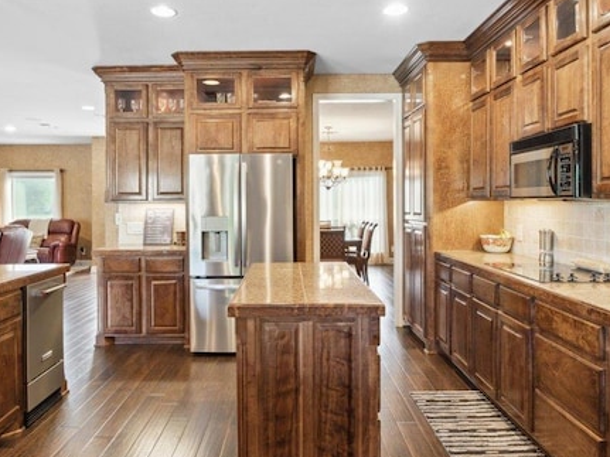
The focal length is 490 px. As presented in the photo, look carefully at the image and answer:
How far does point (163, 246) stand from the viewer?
4757 mm

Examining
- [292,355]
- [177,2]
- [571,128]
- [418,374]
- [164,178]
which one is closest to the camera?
[292,355]

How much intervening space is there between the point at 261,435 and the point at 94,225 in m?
7.79

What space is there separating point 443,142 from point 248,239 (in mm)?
1862

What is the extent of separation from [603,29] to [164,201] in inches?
150

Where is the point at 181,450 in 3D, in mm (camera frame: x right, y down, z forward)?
(-663, 1188, 2646)

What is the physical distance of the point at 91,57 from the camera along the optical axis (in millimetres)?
4300

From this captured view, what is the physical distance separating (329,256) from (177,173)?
3.33 meters

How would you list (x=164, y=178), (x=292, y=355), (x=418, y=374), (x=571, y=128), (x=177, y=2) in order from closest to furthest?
(x=292, y=355), (x=571, y=128), (x=177, y=2), (x=418, y=374), (x=164, y=178)

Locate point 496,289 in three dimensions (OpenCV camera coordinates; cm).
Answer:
(115, 36, 299)

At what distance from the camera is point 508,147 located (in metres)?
3.38

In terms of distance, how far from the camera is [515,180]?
3.25 m

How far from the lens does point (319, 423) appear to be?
2.04 m

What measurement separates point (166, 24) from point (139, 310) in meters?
2.53

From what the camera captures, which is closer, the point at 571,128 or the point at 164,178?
the point at 571,128

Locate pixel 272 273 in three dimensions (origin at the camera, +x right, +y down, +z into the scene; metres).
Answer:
(-0.19, 0.25, 2.75)

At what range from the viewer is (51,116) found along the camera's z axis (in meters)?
7.23

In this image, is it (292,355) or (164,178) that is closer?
(292,355)

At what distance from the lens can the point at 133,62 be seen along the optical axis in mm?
4486

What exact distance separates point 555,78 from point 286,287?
1966 mm

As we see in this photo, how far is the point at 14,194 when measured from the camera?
10.4 meters

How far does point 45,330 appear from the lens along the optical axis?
9.91 ft

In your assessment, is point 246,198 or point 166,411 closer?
point 166,411
